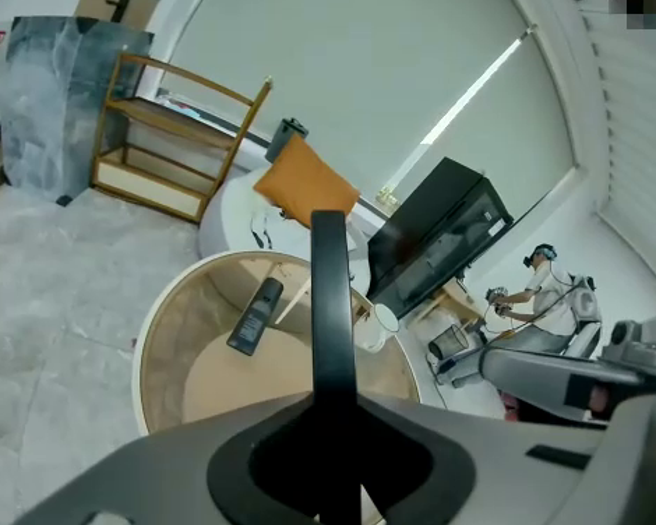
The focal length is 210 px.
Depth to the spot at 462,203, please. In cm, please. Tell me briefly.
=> From the viewpoint of this photo, the spot at 462,203 is 88.7 cm away.
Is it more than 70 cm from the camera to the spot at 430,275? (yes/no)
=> Yes
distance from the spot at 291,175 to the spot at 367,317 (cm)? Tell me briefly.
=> Going straight from the spot at 291,175 to the spot at 367,317 covers 88.7 cm.
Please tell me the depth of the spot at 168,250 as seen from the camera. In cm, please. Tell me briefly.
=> The spot at 168,250 appears at a camera distance of 81.0 cm.
